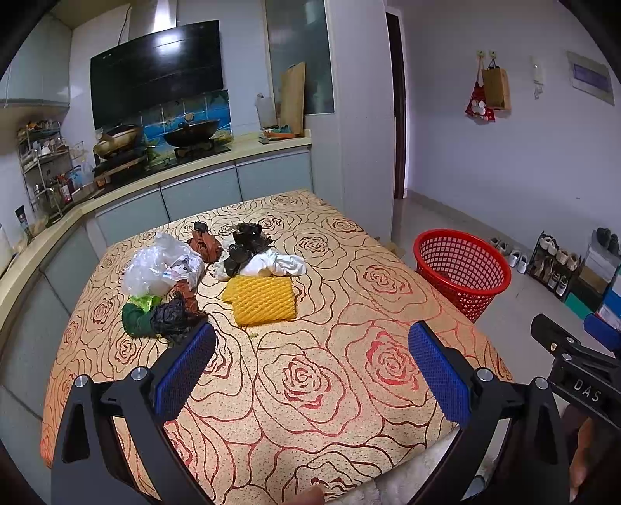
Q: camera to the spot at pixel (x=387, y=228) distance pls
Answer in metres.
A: 1.242 metres
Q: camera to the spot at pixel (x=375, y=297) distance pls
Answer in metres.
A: 0.311 metres
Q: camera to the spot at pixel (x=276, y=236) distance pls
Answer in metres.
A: 0.475 metres
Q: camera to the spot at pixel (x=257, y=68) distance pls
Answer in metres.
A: 1.184 metres
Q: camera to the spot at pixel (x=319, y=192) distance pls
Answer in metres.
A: 1.196 metres
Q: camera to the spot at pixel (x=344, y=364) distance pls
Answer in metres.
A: 0.234 metres
